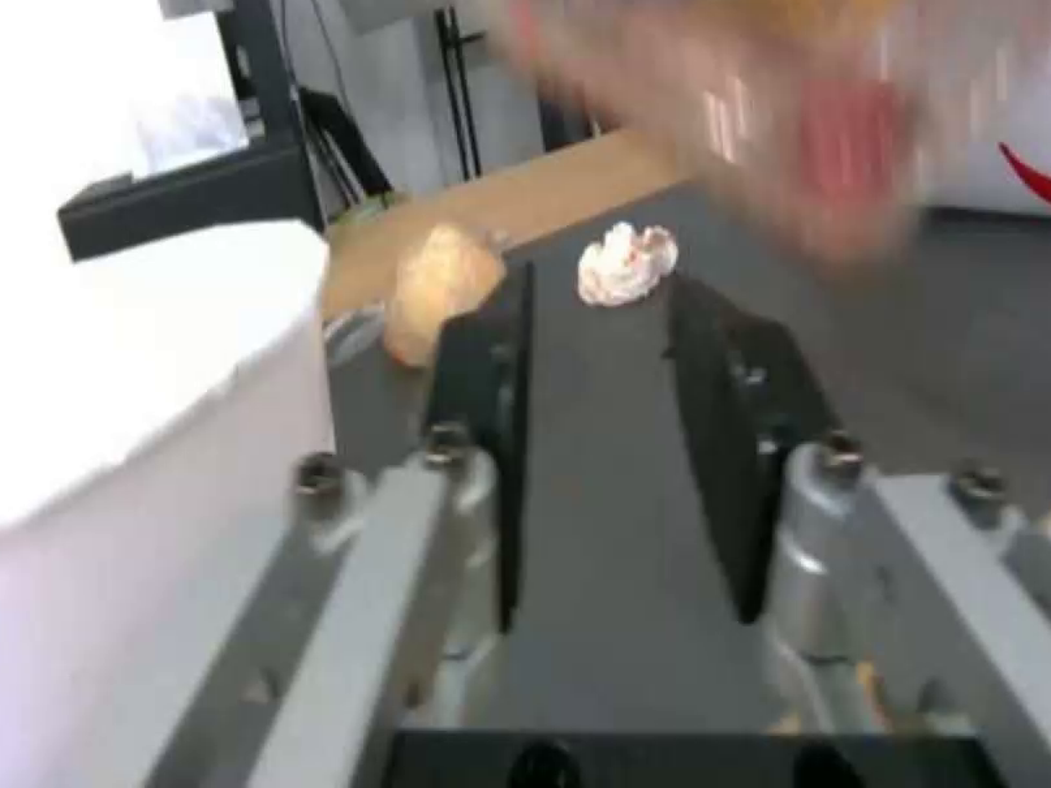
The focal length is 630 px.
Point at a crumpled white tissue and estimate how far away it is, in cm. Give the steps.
Position in the image: (628, 261)
Edges: (577, 264), (676, 264)
Size in the image = 676 - 577 = 99 px
True size ≈ 6.7 cm
Depth = focal length × true size / size in the image = 630 × 6.7 / 99 = 42.6 cm
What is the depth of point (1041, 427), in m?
0.245
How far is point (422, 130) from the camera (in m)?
2.980
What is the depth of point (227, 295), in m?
0.322
